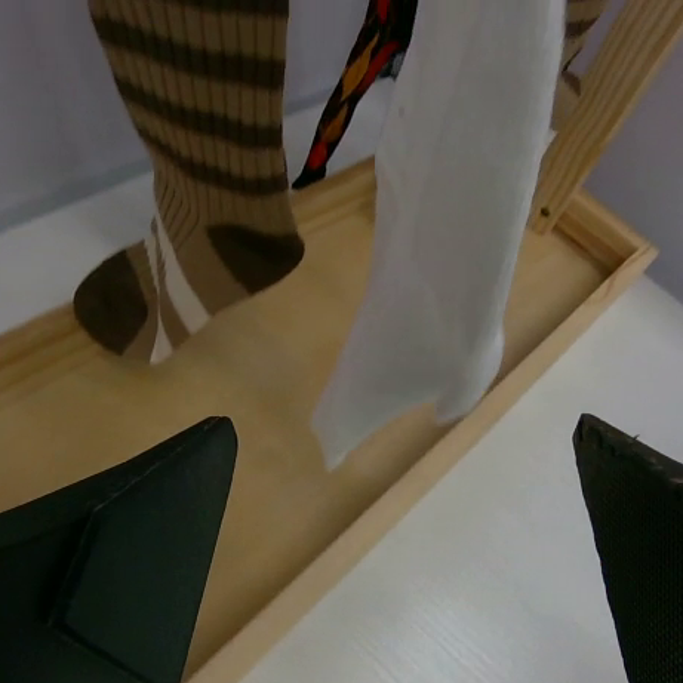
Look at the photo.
Could you tell me how far to the left or right the striped sock near (197,65) is from the fingers? Roughly is fine. Left: 7 centimetres.
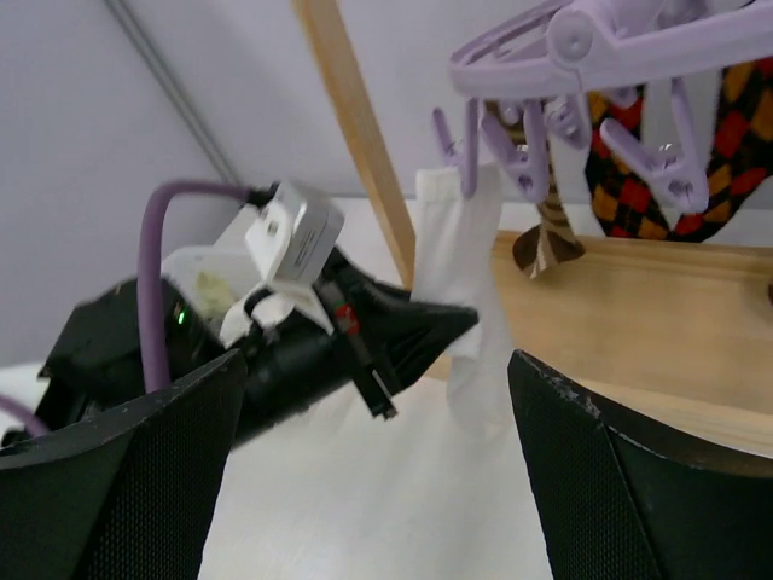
Could you tell me how far to the left or right the clip near (465,162) is from the fingers? Roughly is fine. Right: 5 centimetres.
